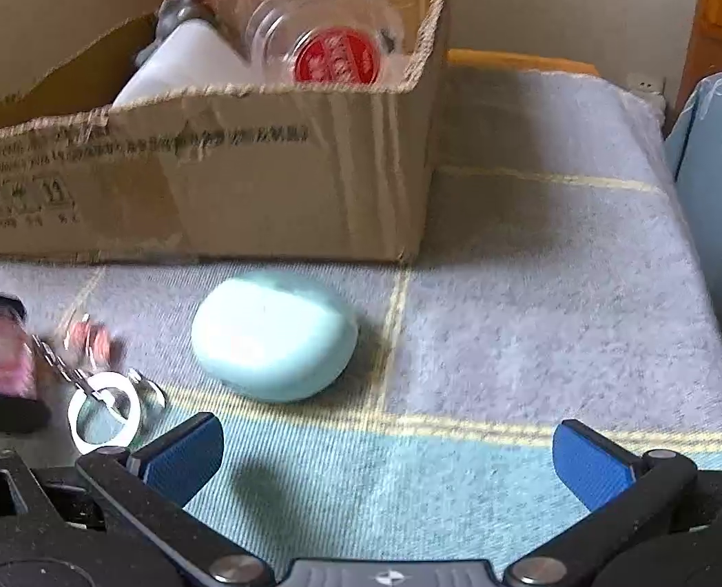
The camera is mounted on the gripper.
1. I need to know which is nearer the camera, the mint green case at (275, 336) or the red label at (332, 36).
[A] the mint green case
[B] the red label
A
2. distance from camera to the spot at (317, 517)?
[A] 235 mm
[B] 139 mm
B
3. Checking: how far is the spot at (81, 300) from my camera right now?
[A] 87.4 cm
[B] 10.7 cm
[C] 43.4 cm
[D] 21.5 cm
D
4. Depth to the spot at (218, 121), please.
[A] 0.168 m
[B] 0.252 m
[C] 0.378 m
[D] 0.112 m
A
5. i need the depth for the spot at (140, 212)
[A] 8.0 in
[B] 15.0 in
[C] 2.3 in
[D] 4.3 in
A
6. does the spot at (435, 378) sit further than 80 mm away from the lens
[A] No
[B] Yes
B
